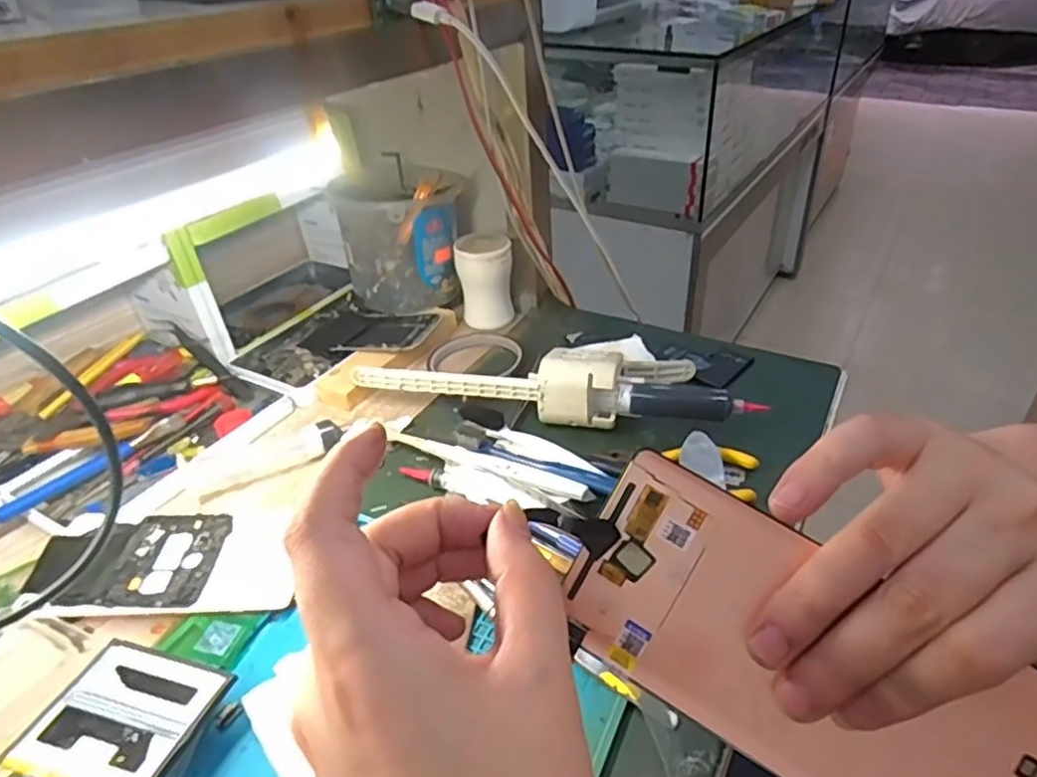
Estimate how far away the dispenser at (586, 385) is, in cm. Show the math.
Endpoints: (362, 366), (768, 406)
True span ≈ 32.8 cm
Span in pixels = sqrt((768 - 362)^2 + (406 - 366)^2) = 408 px
Focal length ≈ 650 px
Distance = focal length * true span / span in pixels = 650 * 32.8 / 408 = 52.3 cm
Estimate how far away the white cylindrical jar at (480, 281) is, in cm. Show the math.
Endpoints: (481, 232), (486, 330)
True span ≈ 9.6 cm
Span in pixels = sqrt((486 - 481)^2 + (330 - 232)^2) = 98 px
Distance = focal length * true span / span in pixels = 650 * 9.6 / 98 = 63.7 cm
